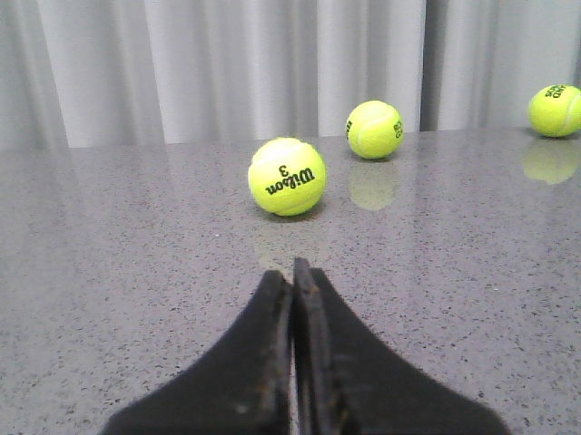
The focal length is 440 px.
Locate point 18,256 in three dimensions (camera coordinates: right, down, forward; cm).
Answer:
(-21.5, 4.7, 35.4)

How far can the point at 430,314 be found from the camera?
0.841 ft

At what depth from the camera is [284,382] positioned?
0.263 ft

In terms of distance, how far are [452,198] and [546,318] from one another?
177mm

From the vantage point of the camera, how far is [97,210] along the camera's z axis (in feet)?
1.431

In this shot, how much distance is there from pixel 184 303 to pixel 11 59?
54.9 centimetres

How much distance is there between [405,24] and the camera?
0.613 metres

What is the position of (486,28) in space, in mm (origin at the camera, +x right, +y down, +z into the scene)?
(275, -239, 634)

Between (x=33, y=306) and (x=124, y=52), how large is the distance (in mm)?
453

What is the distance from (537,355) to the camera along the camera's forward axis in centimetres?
22.3

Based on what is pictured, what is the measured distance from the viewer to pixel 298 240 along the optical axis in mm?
351

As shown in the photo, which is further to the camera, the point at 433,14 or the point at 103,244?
the point at 433,14

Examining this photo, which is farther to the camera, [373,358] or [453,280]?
[453,280]

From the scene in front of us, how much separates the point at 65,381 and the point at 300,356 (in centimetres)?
17.3

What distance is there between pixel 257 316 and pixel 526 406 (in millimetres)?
164

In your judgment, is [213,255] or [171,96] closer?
[213,255]

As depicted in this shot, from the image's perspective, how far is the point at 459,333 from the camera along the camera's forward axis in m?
0.240

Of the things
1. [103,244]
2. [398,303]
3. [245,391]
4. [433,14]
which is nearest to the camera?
[245,391]

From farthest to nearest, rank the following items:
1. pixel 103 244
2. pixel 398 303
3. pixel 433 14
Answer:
pixel 433 14
pixel 103 244
pixel 398 303

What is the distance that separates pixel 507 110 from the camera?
67.7cm

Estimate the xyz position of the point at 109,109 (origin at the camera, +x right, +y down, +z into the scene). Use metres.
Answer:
(-0.268, -0.130, 0.660)

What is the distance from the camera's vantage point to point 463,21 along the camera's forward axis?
1.998ft

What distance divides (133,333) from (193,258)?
0.282 feet
